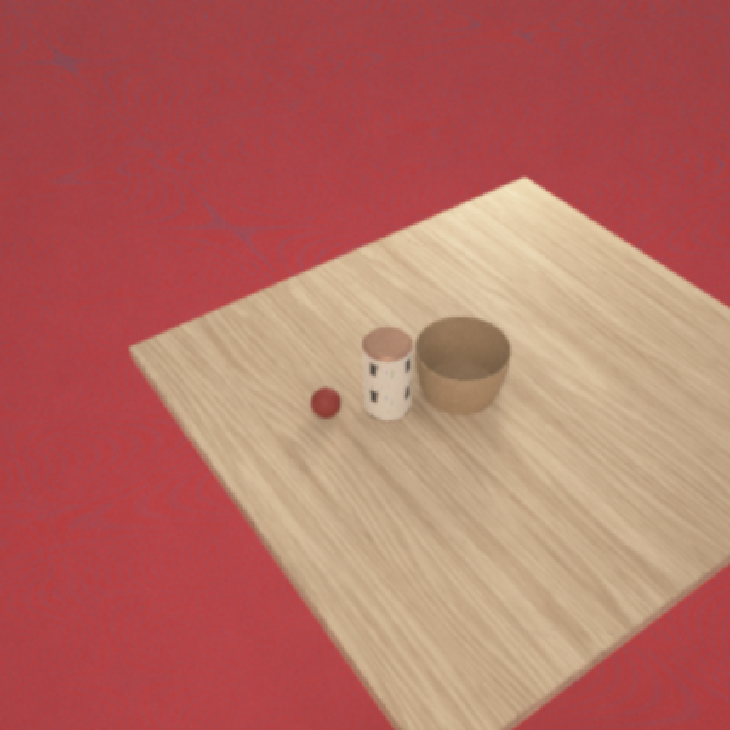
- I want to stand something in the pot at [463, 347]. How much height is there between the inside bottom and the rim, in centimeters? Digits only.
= 8
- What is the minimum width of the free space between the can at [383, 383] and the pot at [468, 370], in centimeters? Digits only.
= 1
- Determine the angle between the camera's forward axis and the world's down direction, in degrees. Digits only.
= 46
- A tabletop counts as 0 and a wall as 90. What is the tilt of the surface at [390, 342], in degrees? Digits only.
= 0
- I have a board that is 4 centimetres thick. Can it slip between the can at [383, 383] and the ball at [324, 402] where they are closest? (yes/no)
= No
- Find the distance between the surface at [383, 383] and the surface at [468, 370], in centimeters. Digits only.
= 18
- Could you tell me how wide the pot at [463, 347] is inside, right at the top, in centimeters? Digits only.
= 13
